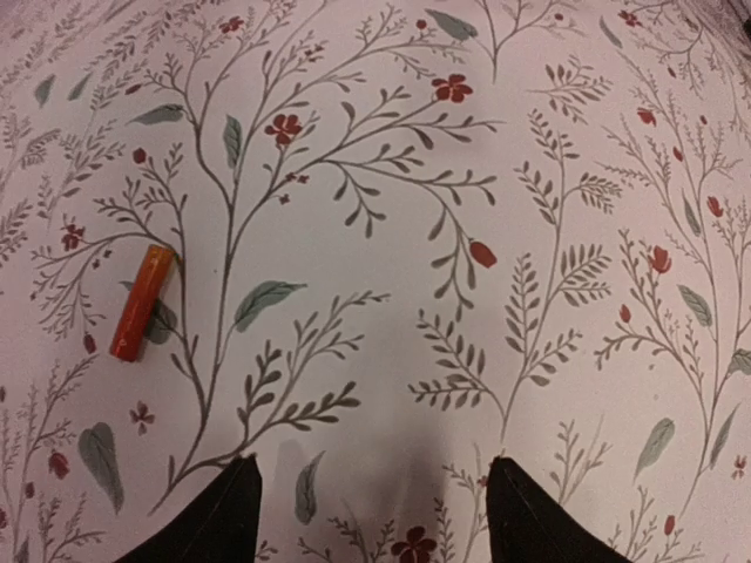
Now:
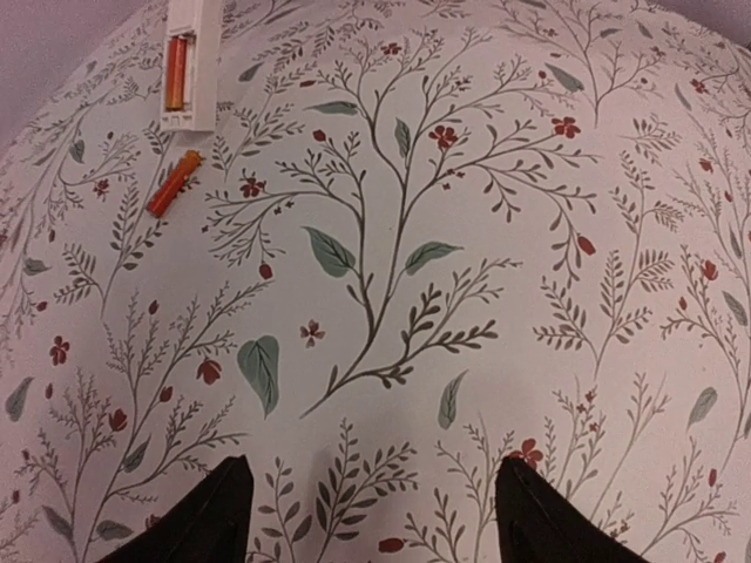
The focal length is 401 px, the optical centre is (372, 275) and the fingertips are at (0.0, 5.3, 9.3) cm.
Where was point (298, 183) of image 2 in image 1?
[116, 224]
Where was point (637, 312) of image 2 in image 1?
[560, 339]
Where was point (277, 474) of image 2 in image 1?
out of view
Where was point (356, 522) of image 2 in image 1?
out of view
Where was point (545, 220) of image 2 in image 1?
[421, 226]
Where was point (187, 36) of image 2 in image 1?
out of view
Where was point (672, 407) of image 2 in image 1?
[614, 456]
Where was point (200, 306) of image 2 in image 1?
[38, 391]
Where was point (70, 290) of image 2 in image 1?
out of view
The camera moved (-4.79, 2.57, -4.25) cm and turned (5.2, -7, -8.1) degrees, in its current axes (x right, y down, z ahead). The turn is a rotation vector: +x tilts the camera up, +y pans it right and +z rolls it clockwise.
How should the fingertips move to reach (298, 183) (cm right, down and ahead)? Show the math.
Match in image 1: (116, 224)
Lens distortion: too large to triangulate
Depth by eye ≈ 20.0 cm
Right of the camera ≈ -3.8 cm
Down from the camera ≈ -4.7 cm
Offset = (right, down, depth) − fingertips = (-3.8, -4.7, 20.0) − (0.0, 5.3, 9.3) = (-3.8, -10.0, 10.7) cm
Would closing now pinch that exact spot? no
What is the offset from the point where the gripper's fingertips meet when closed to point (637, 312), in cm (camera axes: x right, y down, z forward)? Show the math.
Match in image 1: (560, 339)
Lens distortion: large, but it mostly cancels out here
Corrected for the turn = (560, 339) rotated by (-5.2, 7, 8.1) degrees = (614, 415)
Shift in y = 415 − 312 = 103 px
Pixels from centre = 415 − 275 = 140 px
Depth = (focal length × move down − pixels from centre × move ahead) / shift = (401 × 2.57 − 140 × (-4.25)) / 103 = (1030.57 − (-595)) / 103 = 1625.57 / 103 = 15.8 cm
Right of the camera ≈ 12.4 cm
Down from the camera ≈ 1.7 cm
Offset = (right, down, depth) − fingertips = (12.4, 1.7, 15.8) − (0.0, 5.3, 9.3) = (12.4, -3.6, 6.5) cm
Would closing now pinch that exact spot? no
